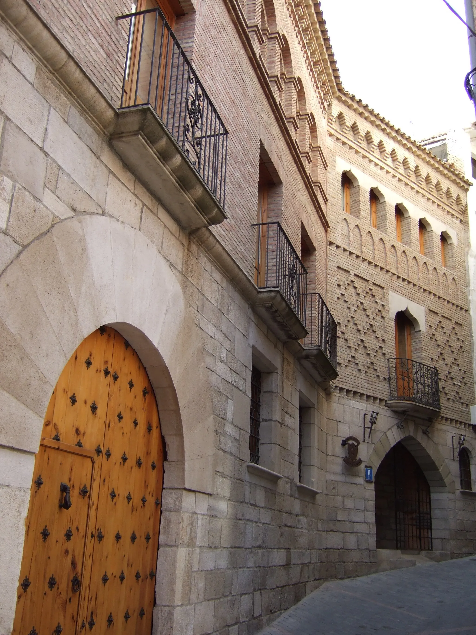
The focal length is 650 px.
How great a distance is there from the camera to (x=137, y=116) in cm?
427

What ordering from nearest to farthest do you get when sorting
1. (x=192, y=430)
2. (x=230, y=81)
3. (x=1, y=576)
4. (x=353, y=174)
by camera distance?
(x=1, y=576) < (x=192, y=430) < (x=230, y=81) < (x=353, y=174)

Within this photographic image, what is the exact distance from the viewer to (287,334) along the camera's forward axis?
26.6 feet

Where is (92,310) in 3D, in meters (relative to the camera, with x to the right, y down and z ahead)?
(-0.89, -0.04, 4.02)

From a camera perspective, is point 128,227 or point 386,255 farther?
point 386,255

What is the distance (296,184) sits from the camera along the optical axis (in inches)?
395

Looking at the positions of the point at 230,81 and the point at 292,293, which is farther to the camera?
the point at 292,293

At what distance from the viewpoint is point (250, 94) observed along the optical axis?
7758 mm

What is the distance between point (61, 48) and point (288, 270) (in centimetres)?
505

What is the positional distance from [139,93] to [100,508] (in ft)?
10.6

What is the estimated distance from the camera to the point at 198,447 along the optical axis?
5.44 metres

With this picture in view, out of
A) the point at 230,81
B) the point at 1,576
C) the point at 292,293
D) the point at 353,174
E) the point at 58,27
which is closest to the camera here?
the point at 1,576

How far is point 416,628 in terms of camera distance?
297 inches

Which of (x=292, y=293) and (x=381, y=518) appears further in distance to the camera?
(x=381, y=518)

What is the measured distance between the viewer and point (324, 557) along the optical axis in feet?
32.8

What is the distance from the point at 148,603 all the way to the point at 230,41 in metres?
5.63

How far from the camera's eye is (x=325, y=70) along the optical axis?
42.5 feet

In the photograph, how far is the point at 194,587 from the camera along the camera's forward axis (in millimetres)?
5211

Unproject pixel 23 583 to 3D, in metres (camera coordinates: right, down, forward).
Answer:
(-1.18, 1.46, 3.58)

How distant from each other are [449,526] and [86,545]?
10.9 meters

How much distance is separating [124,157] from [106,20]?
3.08 feet

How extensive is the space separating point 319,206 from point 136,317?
762 centimetres

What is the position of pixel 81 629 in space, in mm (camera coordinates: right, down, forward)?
(-995, 1982, 4141)
